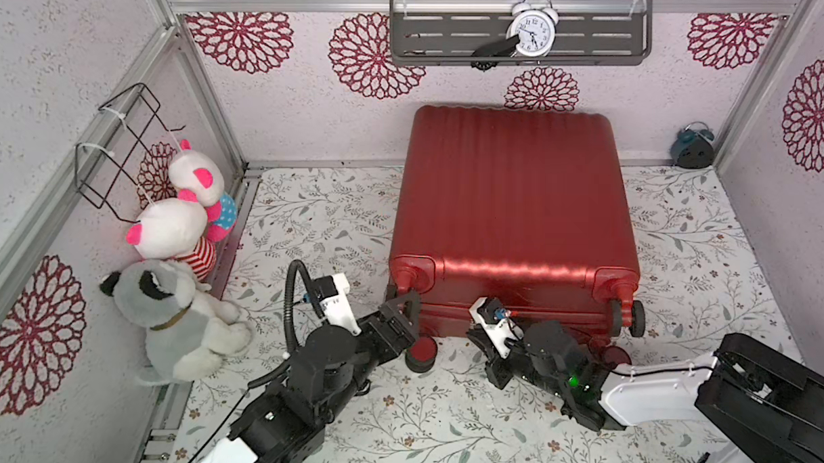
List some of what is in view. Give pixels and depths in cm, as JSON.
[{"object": "grey white plush dog", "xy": [183, 319], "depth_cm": 84.5}, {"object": "white pink plush toy", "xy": [198, 178], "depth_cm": 93.7}]
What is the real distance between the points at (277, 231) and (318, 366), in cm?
63.2
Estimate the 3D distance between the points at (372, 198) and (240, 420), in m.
0.670
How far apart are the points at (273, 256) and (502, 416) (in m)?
0.572
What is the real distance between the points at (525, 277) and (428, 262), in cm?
14.9
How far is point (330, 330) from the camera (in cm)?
58.9
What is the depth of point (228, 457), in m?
0.529
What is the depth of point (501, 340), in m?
0.761
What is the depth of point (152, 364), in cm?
87.0
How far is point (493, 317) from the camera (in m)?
0.742
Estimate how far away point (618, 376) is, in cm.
65.2
